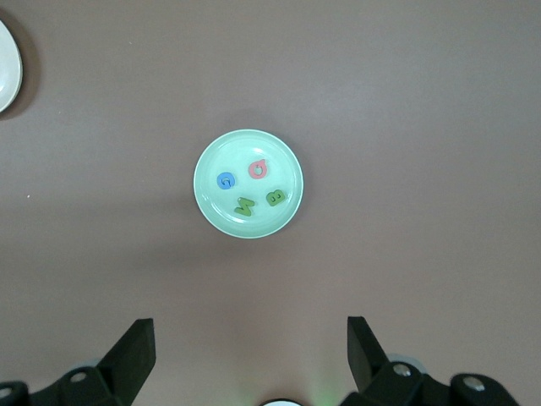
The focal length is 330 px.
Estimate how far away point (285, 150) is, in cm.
58.6
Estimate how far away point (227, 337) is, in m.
0.674
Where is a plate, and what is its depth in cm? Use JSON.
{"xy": [248, 183], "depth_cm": 61.1}
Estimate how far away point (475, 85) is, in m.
0.572
